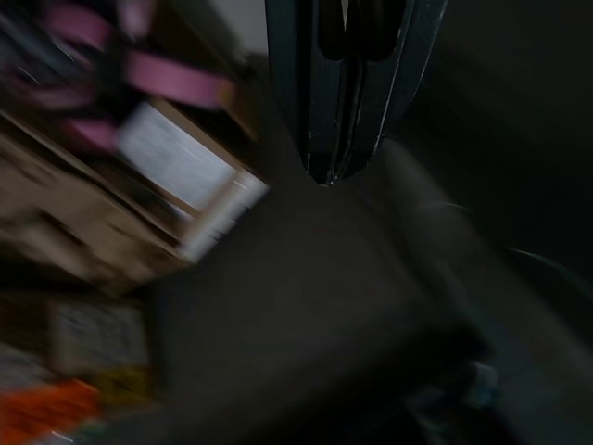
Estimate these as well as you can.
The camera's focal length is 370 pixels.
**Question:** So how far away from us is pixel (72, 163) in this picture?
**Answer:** About 48.3 cm

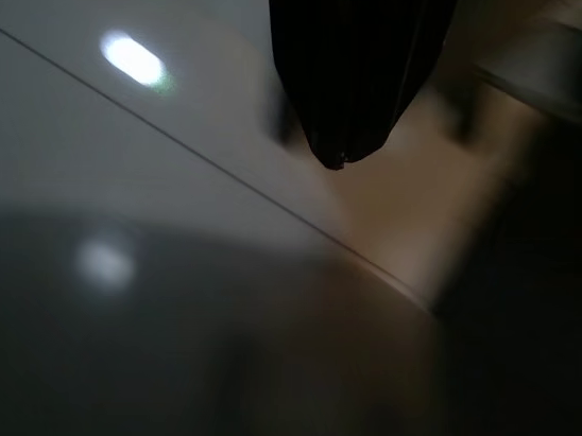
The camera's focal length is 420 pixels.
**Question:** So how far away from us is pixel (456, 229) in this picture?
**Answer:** About 77.3 cm

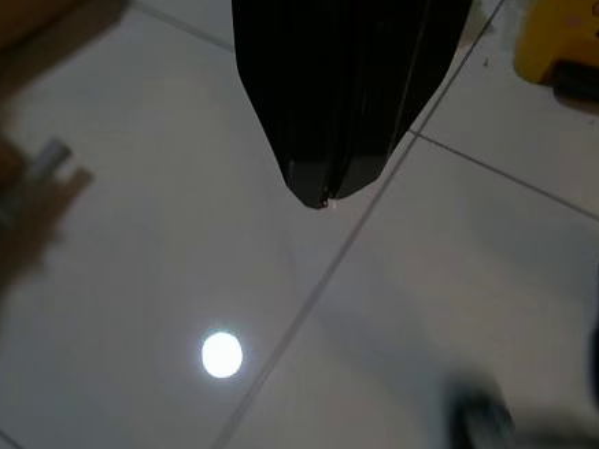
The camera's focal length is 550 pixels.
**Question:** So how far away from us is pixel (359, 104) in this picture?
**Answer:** About 7.7 cm

